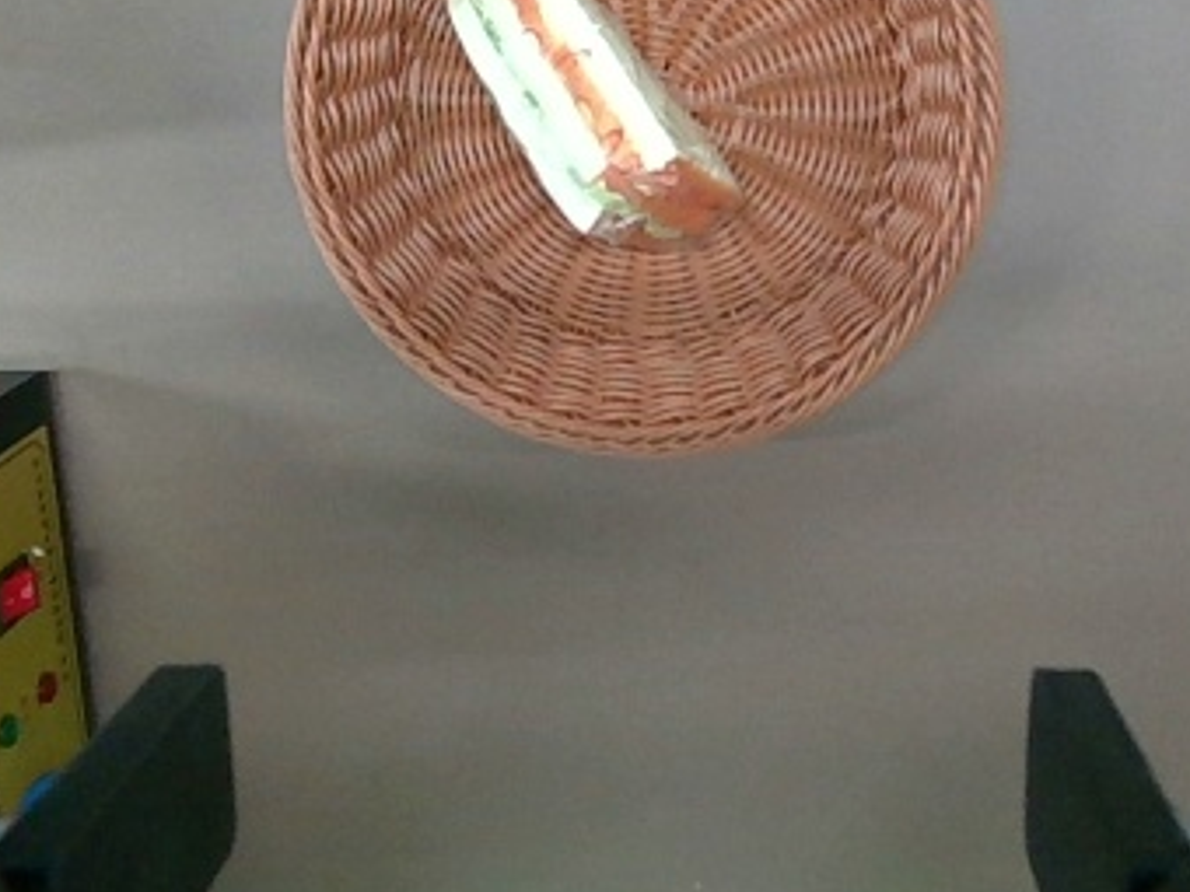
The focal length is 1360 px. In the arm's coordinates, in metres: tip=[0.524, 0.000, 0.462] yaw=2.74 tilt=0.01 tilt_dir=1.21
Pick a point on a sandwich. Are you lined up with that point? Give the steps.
Sandwich: pixel (628, 166)
Where the gripper would land: (703, 219)
Gap right in the picture ≈ -0.026 m
Gap up in the picture ≈ 0.025 m
Picture right, in the arm's axes = (cos(yaw), sin(yaw)) = (cos(2.74), sin(2.74)) = (-0.920, 0.391)
Picture up, in the arm's axes = (-sin(yaw), cos(yaw)) = (-0.391, -0.920)
Move = gap right * picture right + gap up * picture up = -0.026 * (-0.920, 0.391) + 0.025 * (-0.391, -0.920) = (0.014, -0.033) m
New position = tip + move = (0.524, 0.000) + (0.014, -0.033) = (0.538, -0.033) m
Length of the move = sqrt(0.014^2 + (-0.033)^2) = 0.036 m
Lined up (within 0.02 m)? 0.036 >= 0.02, so no
